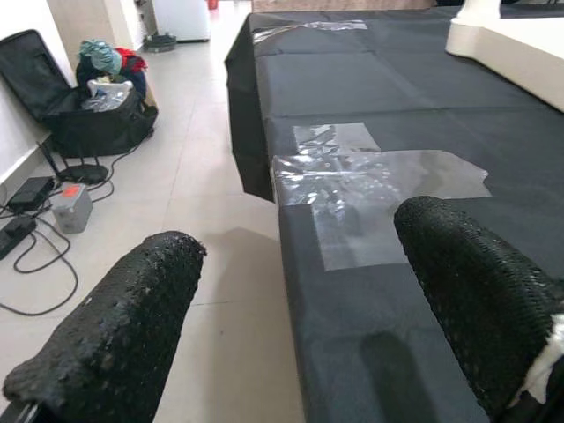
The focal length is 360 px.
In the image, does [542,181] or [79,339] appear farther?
[542,181]

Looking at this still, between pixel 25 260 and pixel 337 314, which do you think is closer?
pixel 337 314

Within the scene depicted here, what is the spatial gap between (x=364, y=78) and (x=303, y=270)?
0.283 meters

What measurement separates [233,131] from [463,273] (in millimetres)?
916

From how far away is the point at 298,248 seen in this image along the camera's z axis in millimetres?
173

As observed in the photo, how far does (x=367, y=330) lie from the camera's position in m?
0.135

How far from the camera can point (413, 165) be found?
0.757 feet

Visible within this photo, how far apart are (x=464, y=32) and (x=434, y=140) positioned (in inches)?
10.35

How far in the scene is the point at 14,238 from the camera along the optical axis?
126.7 centimetres

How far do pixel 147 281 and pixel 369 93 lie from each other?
314 millimetres

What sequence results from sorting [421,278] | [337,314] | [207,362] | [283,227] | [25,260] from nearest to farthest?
[421,278] < [337,314] < [283,227] < [207,362] < [25,260]

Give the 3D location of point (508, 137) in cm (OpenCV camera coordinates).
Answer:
(16.1, -5.7, 26.5)

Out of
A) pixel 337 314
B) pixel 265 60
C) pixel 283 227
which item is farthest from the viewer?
pixel 265 60

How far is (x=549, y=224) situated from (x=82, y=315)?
20.6cm

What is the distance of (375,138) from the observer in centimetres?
26.3

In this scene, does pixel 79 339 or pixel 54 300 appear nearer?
pixel 79 339

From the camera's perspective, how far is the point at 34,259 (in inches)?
47.72

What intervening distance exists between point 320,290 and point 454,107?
24.1cm

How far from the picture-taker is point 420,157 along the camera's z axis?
239 millimetres

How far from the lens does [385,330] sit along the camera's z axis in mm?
134

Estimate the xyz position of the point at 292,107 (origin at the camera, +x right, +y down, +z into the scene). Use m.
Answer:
(0.003, -0.093, 0.314)

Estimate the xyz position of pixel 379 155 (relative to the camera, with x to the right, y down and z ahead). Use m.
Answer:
(0.061, -0.040, 0.243)

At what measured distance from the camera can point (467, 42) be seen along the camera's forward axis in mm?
435
